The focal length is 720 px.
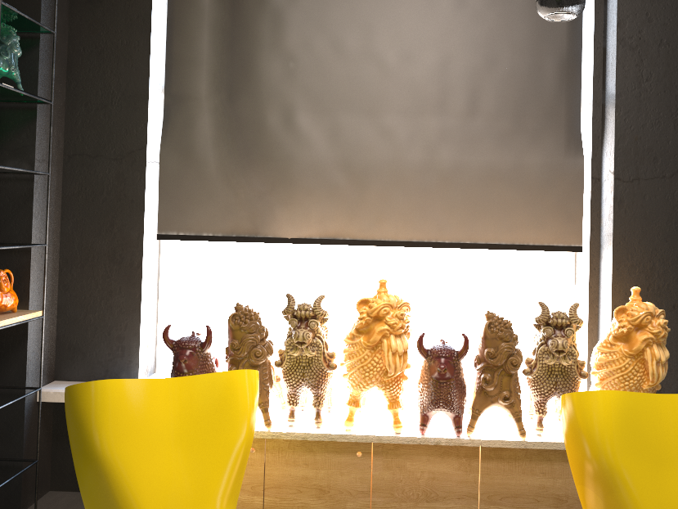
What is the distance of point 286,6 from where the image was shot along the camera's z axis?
3.66m

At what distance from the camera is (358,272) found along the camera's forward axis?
399cm

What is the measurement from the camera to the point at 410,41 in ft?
12.0

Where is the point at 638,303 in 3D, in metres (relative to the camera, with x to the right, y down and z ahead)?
(1.25, 0.20, 2.99)

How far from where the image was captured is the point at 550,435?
3.12 meters

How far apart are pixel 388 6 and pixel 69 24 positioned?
166 cm

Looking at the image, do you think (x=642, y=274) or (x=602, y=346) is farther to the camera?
(x=642, y=274)

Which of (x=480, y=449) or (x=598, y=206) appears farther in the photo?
(x=598, y=206)

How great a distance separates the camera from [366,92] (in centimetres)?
367

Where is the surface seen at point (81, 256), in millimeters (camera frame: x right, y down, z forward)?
(-1329, 7, 3801)

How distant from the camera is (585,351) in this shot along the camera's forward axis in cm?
369

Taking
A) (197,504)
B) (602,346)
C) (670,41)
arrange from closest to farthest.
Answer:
(197,504) → (602,346) → (670,41)

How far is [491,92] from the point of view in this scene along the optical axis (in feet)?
11.9

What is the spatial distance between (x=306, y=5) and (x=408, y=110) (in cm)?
76

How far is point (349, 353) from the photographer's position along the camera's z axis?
3.08 metres

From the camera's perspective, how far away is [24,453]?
3573 mm

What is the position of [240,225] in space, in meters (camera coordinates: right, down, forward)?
(-0.51, -0.15, 3.75)

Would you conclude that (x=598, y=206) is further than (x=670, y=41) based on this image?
Yes

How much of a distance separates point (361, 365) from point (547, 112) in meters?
1.63

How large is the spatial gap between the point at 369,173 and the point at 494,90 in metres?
0.77

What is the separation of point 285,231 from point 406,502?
4.67 feet

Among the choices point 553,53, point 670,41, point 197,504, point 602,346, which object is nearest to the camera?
point 197,504

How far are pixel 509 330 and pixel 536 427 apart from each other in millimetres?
456
